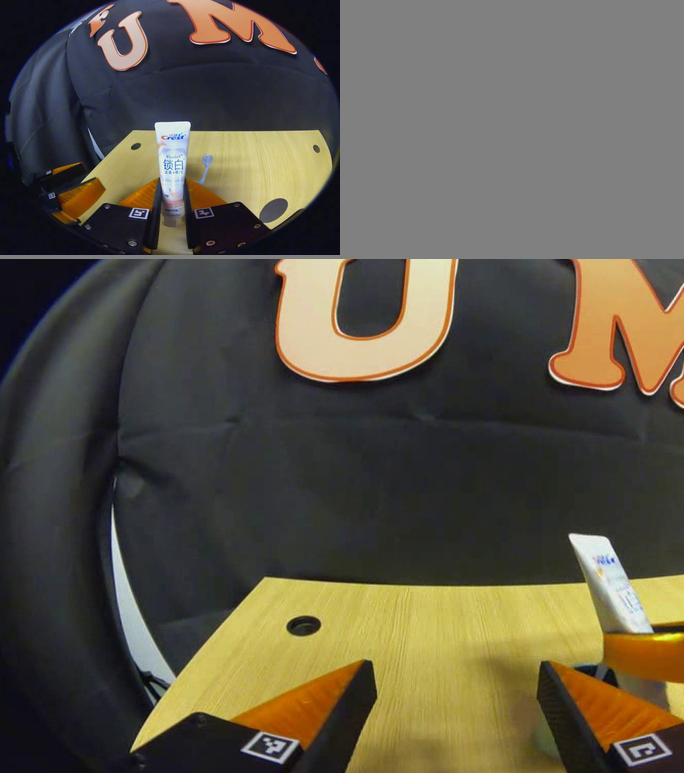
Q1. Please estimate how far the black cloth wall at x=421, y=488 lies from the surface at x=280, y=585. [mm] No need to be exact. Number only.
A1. 325

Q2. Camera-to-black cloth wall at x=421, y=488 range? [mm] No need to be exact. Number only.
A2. 478

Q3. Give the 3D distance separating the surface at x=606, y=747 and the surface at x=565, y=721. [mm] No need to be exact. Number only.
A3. 30

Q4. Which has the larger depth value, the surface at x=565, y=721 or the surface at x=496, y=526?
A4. surface at x=496, y=526

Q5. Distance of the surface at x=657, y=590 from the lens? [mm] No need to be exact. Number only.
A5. 359

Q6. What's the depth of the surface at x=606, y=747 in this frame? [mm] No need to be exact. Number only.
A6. 48

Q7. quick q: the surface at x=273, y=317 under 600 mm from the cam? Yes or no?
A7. Yes.

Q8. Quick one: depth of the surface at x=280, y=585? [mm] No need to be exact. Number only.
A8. 594

